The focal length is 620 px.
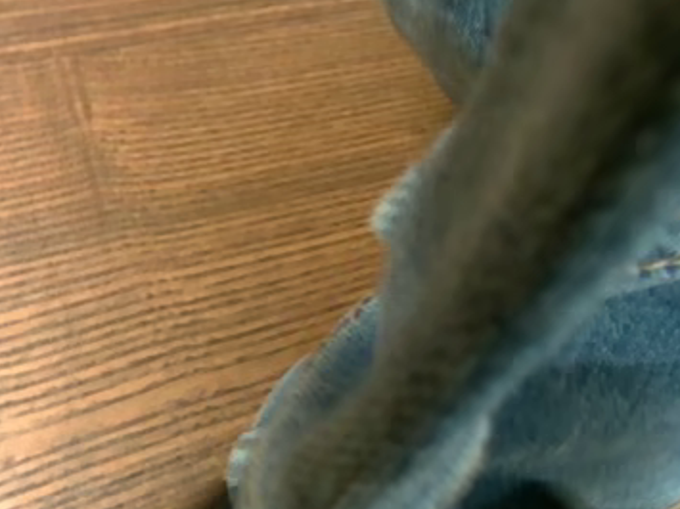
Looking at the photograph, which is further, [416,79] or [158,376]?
[416,79]

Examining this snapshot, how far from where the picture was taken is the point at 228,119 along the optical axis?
169 mm

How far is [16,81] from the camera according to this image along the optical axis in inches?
6.24

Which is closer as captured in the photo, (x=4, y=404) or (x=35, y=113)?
(x=4, y=404)

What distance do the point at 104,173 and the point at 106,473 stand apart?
70 millimetres

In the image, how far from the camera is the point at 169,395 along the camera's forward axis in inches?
5.65

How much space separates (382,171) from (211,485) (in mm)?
93

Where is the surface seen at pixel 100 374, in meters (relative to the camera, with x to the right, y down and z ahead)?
(-0.053, 0.027, 0.142)

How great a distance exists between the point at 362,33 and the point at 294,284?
8.1cm

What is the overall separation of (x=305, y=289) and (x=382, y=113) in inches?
2.29

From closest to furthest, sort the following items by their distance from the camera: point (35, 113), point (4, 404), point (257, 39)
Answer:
point (4, 404)
point (35, 113)
point (257, 39)

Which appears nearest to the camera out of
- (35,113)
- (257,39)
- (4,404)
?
(4,404)

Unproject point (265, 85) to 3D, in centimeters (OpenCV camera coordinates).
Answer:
(-2.0, -4.6, 17.5)

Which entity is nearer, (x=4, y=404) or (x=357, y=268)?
(x=4, y=404)

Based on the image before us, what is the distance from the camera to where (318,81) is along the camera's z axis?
180 millimetres

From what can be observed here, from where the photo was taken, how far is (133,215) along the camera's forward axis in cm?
15.5

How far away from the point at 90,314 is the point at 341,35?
4.13 inches

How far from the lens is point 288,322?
15.6 cm

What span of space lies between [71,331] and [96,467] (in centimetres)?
3.0

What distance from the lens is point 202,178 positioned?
0.162 meters

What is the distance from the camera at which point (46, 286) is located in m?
0.145

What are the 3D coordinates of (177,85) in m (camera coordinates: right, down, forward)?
(-0.042, -0.044, 0.168)

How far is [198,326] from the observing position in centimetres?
15.0
